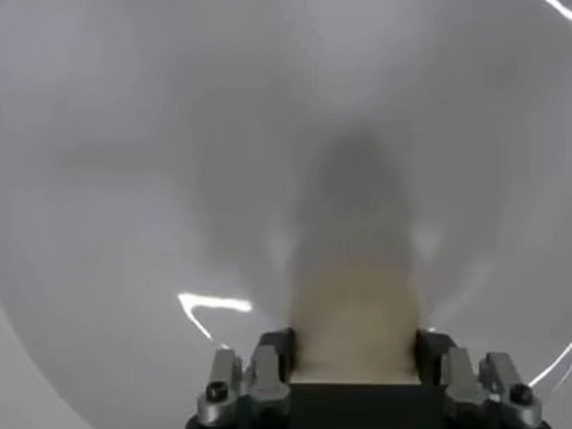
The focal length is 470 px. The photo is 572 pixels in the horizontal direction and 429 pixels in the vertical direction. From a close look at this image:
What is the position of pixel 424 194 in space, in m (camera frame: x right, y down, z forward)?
(0.072, -0.011, 0.237)

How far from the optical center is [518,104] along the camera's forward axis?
233mm

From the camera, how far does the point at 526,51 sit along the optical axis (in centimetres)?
22.9

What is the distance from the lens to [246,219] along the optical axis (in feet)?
0.791

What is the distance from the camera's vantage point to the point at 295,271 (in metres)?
0.240

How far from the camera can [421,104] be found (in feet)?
0.774

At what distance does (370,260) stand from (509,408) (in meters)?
0.109

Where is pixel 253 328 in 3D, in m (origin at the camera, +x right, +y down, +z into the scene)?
(-0.017, 0.059, 0.241)

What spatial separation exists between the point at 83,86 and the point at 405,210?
6.68 inches

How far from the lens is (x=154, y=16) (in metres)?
0.235

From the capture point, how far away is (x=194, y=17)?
0.772 feet

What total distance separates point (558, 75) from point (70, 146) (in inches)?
9.72

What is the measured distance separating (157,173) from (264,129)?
5.8 cm

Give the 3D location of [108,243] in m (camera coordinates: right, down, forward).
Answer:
(-0.088, 0.015, 0.242)

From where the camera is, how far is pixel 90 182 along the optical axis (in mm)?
240

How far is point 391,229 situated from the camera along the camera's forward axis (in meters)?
0.238

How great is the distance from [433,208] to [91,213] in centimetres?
17.3

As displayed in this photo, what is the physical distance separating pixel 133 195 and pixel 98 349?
80mm
